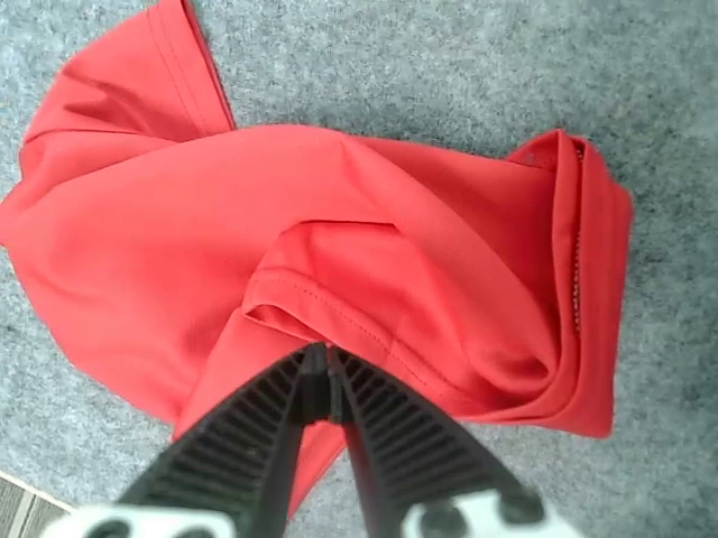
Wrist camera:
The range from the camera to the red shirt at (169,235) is 20.2 centimeters.
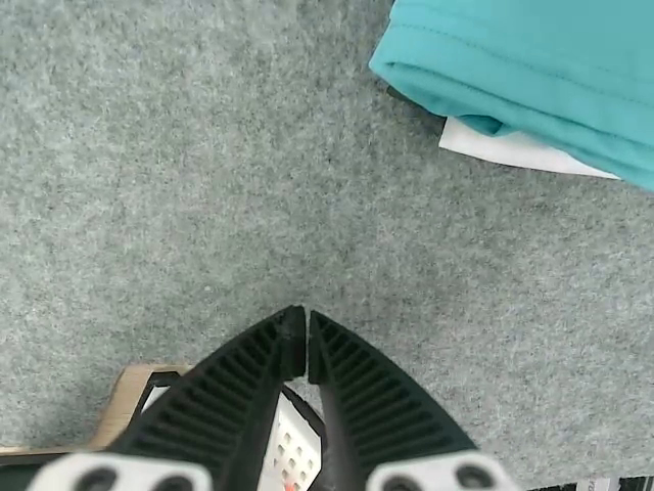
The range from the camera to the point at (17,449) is 26.4 centimeters.
